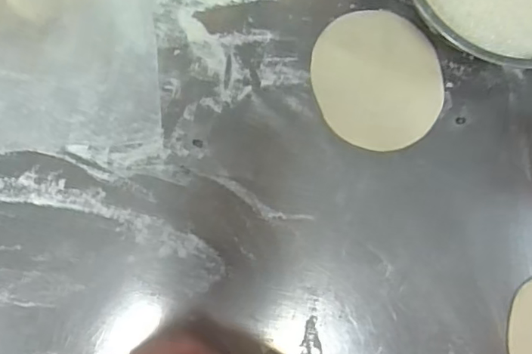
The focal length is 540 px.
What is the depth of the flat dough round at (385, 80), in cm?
46.2
